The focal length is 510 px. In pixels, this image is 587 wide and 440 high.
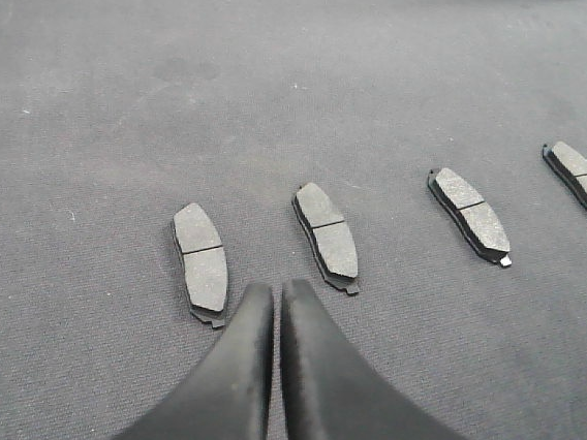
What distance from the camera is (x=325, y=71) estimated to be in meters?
0.60

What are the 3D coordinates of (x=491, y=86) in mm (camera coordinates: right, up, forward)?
(243, 165, 630)

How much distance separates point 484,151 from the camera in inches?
21.73

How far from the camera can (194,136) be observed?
49.6 centimetres

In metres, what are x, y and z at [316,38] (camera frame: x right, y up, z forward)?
(0.030, 0.231, 0.637)

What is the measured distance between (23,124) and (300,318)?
18.22 inches

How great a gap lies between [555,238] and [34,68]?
1.789ft

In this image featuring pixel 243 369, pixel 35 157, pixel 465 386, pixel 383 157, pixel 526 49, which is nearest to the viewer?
pixel 243 369

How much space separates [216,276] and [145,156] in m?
0.15

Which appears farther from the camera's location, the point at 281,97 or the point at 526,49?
the point at 526,49

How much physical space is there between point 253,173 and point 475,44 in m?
0.40

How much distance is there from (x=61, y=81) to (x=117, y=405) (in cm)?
34.1

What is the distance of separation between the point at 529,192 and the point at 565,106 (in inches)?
6.97

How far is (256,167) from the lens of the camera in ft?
1.59

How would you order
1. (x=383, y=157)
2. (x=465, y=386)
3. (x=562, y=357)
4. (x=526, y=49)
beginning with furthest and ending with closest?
(x=526, y=49)
(x=383, y=157)
(x=562, y=357)
(x=465, y=386)

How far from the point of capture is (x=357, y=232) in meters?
0.46

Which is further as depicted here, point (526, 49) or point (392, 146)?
point (526, 49)

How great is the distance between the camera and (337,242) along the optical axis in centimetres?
43.0

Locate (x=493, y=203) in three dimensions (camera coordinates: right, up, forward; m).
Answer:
(0.194, 0.016, 0.505)

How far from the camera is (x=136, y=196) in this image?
44.1 cm

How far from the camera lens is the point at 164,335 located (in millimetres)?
372

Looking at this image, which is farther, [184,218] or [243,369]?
[184,218]

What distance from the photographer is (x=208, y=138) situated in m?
0.50
